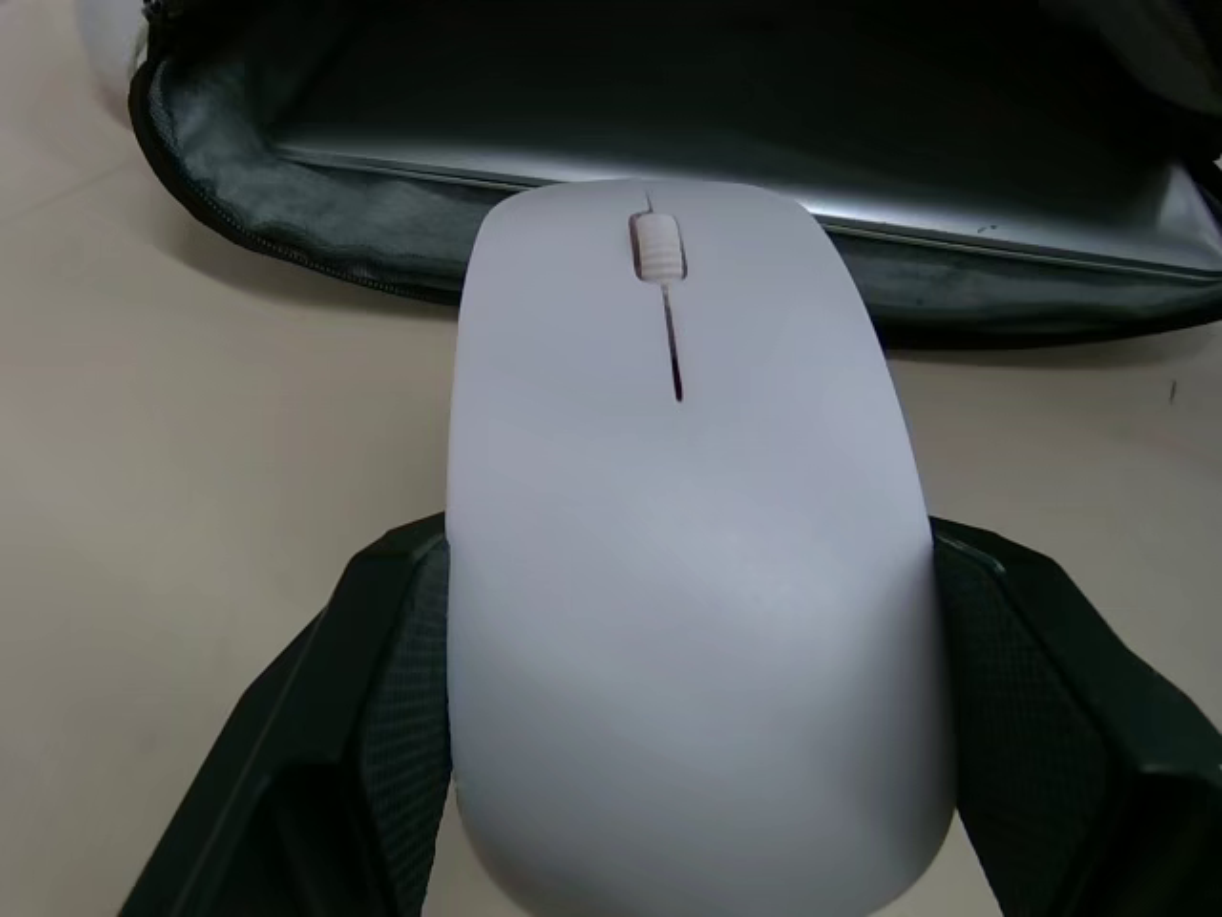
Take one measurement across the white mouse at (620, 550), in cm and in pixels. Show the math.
Real size: about 5.3 cm
Edge pixels: (453, 552), (931, 547)
Apparent size = sqrt((931 - 453)^2 + (552 - 547)^2) = 478 px
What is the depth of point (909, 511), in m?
0.085
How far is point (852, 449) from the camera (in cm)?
8.8
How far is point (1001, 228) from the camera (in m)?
0.237
